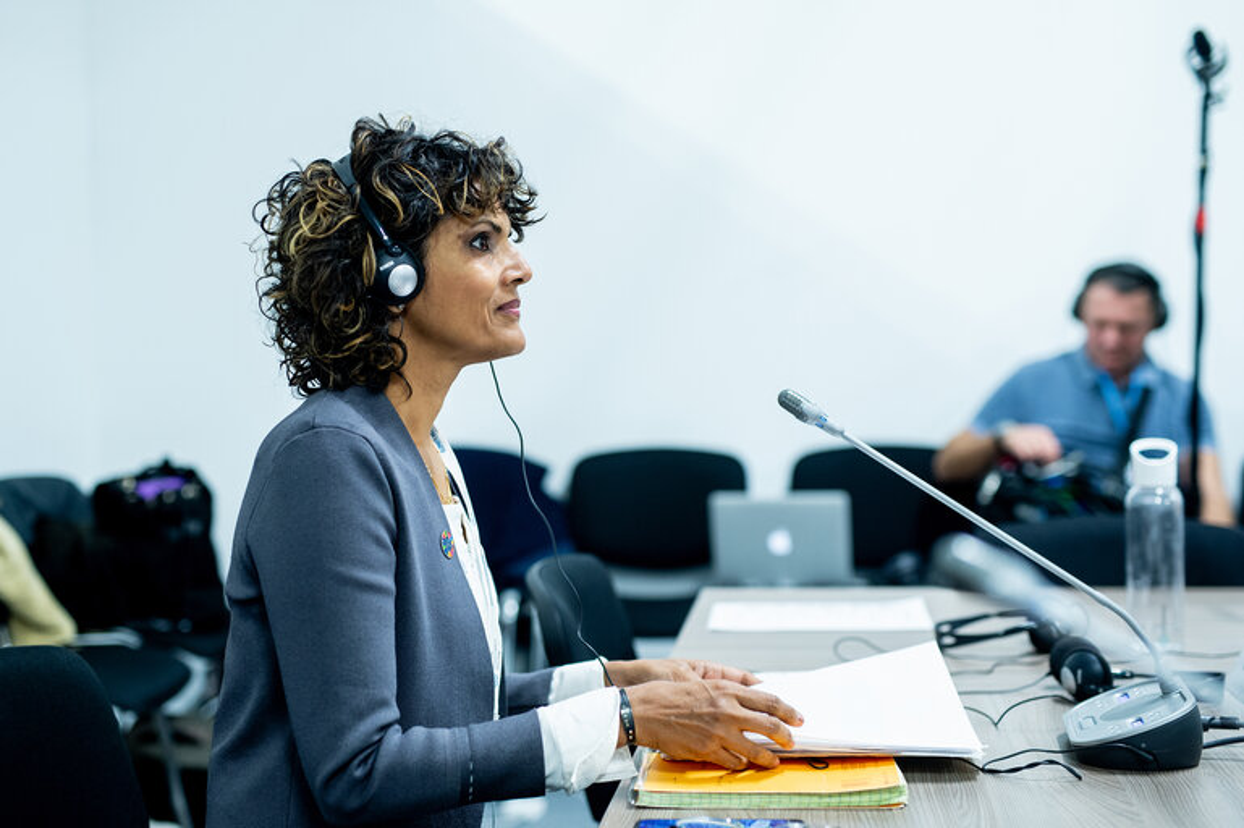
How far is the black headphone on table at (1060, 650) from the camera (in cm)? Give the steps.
Endpoints: (938, 622), (1113, 687)
True size ~ 23.3 cm
Apparent size = sqrt((1113 - 938)**2 + (687 - 622)**2) = 187 px
Focal length ~ 1150 px
Distance from the camera = focal length * true size / apparent size = 1150 * 23.3 / 187 = 143.3 cm
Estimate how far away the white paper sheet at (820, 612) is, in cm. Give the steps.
Endpoints: (706, 618), (930, 614)
True size ~ 37.6 cm
Apparent size = sqrt((930 - 706)**2 + (618 - 614)**2) = 224 px
Distance from the camera = focal length * true size / apparent size = 1150 * 37.6 / 224 = 193.0 cm
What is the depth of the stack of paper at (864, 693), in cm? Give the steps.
Endpoints: (745, 735), (980, 739)
True size ~ 25.7 cm
Apparent size = sqrt((980 - 745)**2 + (739 - 735)**2) = 235 px
Distance from the camera = focal length * true size / apparent size = 1150 * 25.7 / 235 = 125.8 cm
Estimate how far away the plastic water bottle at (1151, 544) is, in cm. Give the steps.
Endpoints: (1156, 437), (1156, 646)
True size ~ 32.5 cm
Apparent size = 646 - 437 = 209 px
Distance from the camera = focal length * true size / apparent size = 1150 * 32.5 / 209 = 178.8 cm
